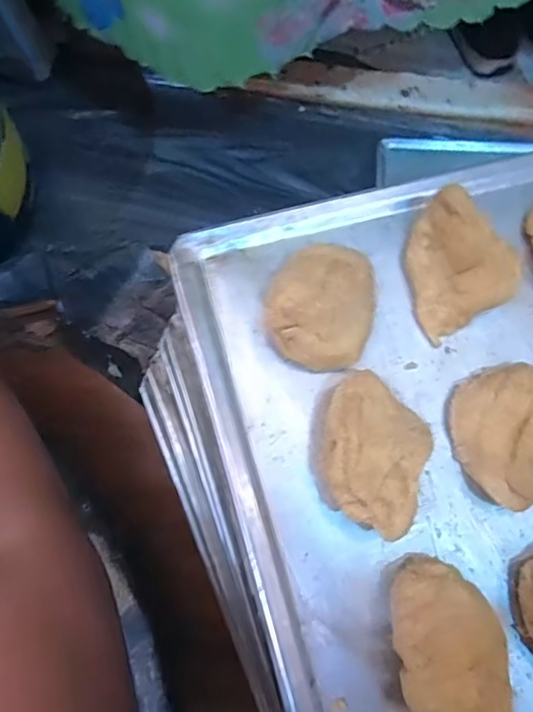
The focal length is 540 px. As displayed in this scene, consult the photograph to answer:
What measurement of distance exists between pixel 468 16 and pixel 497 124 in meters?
0.21

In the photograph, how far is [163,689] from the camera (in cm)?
37.2

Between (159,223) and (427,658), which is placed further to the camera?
(159,223)

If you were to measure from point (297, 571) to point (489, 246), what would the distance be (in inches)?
6.48

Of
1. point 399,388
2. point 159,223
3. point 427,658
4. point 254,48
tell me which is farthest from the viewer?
point 159,223

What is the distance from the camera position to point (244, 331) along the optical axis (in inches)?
9.79

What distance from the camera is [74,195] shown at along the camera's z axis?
741 millimetres

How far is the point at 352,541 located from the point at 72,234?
625 mm

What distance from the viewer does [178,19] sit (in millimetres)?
486

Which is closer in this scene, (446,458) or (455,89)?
(446,458)

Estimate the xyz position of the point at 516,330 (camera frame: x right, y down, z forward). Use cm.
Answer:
(12.1, -1.2, 26.1)

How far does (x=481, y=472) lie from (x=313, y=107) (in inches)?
26.74

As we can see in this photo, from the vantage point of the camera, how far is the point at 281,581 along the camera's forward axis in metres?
0.22

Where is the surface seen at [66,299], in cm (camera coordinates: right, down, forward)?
(-24.8, -7.0, 66.6)

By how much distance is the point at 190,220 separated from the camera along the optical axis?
75.6 cm

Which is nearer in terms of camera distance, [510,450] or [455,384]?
[510,450]

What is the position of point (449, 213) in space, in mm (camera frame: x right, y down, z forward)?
(82, -64, 242)

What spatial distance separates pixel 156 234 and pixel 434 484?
1.913 ft

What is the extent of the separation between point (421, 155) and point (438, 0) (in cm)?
20.6

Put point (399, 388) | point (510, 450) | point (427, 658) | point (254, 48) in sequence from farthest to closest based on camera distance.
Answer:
point (254, 48), point (399, 388), point (510, 450), point (427, 658)

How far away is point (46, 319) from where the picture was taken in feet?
2.30

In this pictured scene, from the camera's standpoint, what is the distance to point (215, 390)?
9.40 inches

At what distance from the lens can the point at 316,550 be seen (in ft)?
0.75
